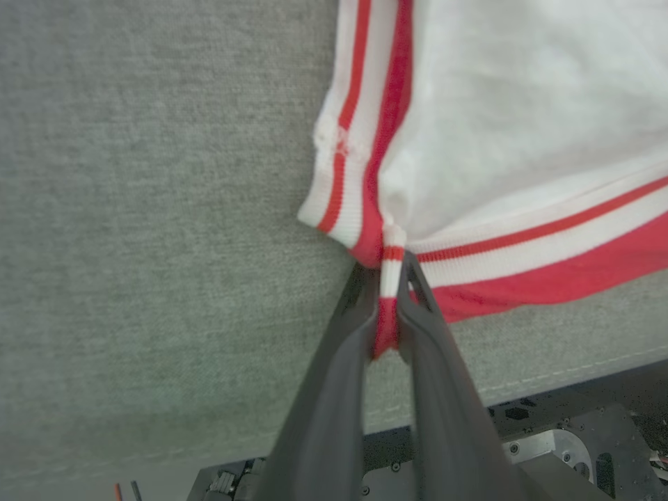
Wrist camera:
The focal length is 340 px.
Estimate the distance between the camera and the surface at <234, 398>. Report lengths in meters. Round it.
Estimated at 0.10 m.
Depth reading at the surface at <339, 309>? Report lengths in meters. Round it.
Roughly 0.08 m.
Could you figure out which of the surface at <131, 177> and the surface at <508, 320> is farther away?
That's the surface at <508, 320>.
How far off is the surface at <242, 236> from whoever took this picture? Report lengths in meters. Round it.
Its depth is about 0.09 m.
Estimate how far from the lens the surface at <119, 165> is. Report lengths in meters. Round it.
Maybe 0.08 m.
